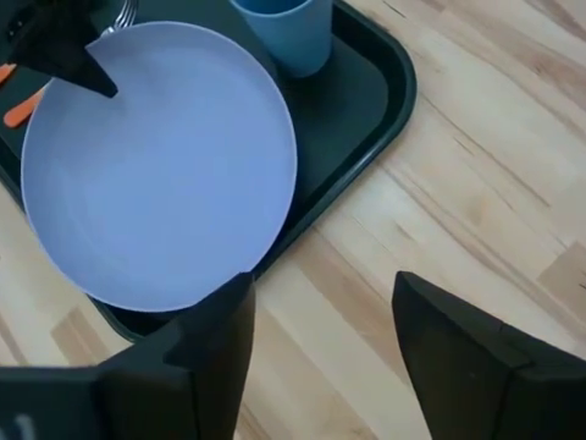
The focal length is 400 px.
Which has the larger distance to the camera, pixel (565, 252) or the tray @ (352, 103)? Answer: tray @ (352, 103)
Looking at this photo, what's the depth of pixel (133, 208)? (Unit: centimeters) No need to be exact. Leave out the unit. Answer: 39
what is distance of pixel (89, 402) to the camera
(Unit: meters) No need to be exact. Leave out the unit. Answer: 0.03
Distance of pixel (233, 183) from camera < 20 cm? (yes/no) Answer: no
